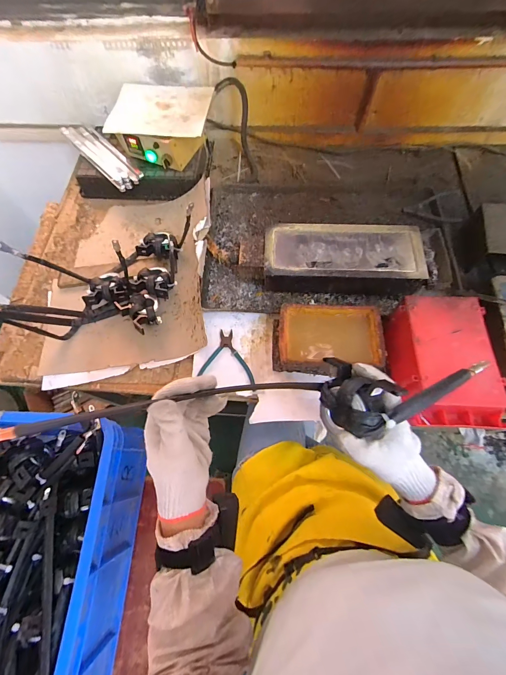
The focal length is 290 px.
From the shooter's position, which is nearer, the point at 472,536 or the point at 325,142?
the point at 472,536

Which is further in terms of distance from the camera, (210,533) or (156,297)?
(156,297)

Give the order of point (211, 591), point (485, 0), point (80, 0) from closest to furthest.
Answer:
point (211, 591) → point (485, 0) → point (80, 0)

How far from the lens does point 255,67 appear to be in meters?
0.78

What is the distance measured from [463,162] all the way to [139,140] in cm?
96.1

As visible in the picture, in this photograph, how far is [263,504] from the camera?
529mm

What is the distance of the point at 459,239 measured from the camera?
30.57 inches

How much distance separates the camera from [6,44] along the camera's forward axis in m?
0.80

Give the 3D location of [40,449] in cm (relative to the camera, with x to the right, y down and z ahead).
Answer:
(-42.0, 22.1, 57.7)

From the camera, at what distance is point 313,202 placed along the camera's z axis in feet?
2.68

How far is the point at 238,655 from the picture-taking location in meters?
0.32

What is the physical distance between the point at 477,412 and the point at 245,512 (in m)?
0.44

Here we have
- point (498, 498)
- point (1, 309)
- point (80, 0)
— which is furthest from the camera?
point (498, 498)

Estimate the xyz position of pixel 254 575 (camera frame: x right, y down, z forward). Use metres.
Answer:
(0.003, 0.373, 0.458)

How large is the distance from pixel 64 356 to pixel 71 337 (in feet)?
0.17

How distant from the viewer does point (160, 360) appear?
2.222 feet

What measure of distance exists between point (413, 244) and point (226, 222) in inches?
18.20

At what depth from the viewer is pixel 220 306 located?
2.270 feet

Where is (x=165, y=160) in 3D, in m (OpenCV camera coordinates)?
(-0.235, -0.474, 0.784)

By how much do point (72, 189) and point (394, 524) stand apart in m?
1.13

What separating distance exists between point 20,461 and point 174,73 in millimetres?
1009

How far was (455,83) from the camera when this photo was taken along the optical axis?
0.80 meters

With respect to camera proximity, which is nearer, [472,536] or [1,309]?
[472,536]
